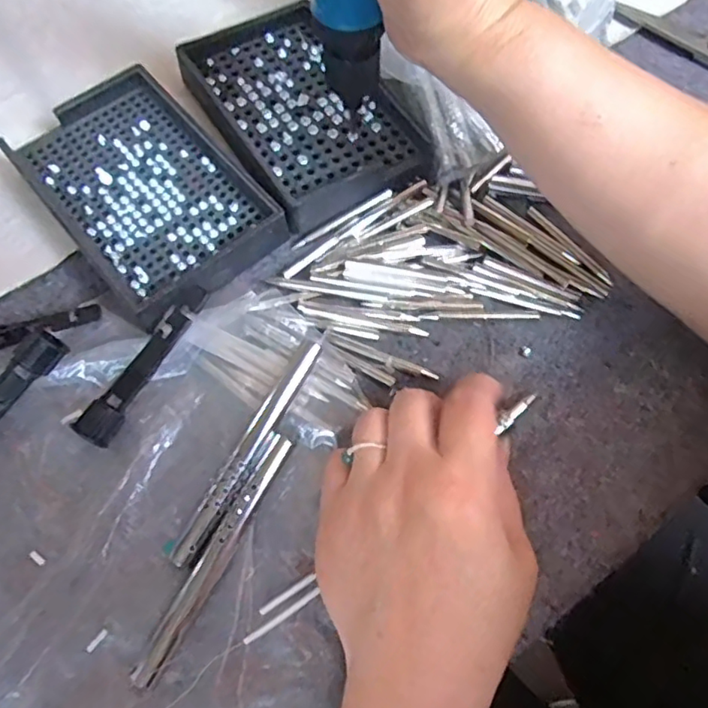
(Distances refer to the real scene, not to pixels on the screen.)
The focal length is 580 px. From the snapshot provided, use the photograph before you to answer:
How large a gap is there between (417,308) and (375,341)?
0.03 meters

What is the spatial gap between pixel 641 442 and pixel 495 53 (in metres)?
0.18

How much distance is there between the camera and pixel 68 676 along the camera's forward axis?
0.23m

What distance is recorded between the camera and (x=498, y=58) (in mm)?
217

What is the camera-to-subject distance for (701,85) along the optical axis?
365 mm

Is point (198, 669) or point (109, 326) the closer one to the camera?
point (198, 669)

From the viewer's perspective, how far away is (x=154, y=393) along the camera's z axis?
27.8cm

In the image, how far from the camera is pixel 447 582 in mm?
196

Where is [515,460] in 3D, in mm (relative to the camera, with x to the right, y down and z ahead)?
(75, 49, 264)

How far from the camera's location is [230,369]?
11.02 inches

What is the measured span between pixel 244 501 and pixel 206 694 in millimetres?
75

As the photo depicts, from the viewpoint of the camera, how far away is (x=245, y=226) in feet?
0.99

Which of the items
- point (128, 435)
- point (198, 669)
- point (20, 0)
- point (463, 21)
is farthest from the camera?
point (20, 0)

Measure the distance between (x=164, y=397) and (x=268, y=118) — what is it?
16.6cm

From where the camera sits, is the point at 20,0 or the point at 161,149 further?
the point at 20,0

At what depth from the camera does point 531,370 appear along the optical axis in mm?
285

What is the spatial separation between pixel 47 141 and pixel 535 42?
26.0 cm

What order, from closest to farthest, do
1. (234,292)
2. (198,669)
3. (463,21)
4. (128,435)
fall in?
(463,21) → (198,669) → (128,435) → (234,292)

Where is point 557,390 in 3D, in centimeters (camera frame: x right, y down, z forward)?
(10.0, 1.8, 28.2)

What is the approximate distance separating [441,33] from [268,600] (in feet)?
0.76

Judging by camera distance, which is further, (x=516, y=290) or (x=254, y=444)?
(x=516, y=290)

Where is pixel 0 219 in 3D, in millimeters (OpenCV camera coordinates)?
(-191, -72, 321)

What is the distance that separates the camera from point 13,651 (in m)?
0.23
